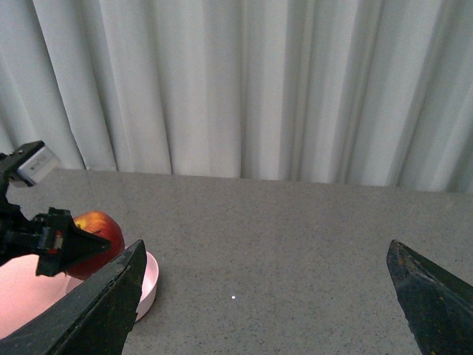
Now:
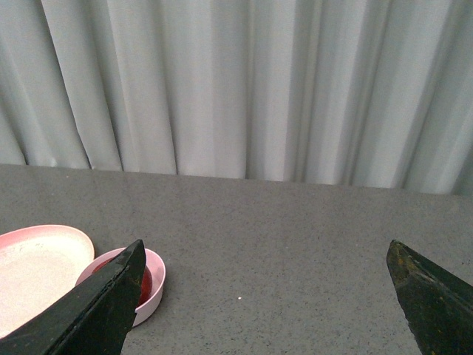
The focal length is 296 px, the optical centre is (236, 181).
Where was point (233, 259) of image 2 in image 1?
[227, 258]
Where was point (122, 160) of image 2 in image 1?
[116, 160]
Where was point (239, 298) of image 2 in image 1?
[233, 297]
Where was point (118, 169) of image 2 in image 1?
[113, 169]
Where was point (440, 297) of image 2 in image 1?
on the gripper
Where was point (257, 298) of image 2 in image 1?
[251, 297]
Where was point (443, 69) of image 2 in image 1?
[435, 67]
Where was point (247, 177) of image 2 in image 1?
[242, 176]
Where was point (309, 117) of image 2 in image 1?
[303, 116]
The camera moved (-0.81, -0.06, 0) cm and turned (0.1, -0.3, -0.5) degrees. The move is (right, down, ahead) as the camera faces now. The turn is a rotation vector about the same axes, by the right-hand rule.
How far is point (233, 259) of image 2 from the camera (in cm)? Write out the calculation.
Match in image 1: (227, 258)
Lens distortion: small
Corrected for the turn = (227, 258) rotated by (-0.1, 0.3, 0.5) degrees = (228, 258)
Parallax in x = 228 - 233 = -5 px, too small to triangulate
Estimated depth ~ 49.1 cm
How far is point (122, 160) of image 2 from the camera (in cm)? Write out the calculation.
Match in image 1: (116, 160)
Lens distortion: small
Corrected for the turn = (116, 160) rotated by (-0.1, 0.3, 0.5) degrees = (118, 160)
Parallax in x = 118 - 122 = -4 px, too small to triangulate
Estimated depth ~ 75.8 cm
